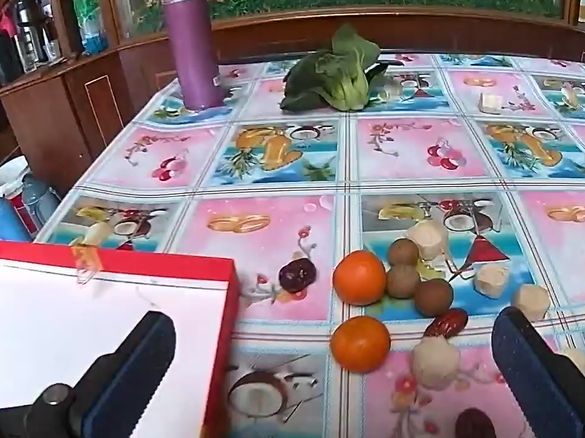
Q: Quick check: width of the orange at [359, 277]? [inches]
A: 1.3 in
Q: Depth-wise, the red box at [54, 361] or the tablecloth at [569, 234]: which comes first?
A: the red box
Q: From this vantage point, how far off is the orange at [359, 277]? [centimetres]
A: 21.9 cm
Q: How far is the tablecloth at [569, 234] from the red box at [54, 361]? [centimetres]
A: 39.9 cm
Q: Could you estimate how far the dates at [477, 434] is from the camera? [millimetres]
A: 159 mm
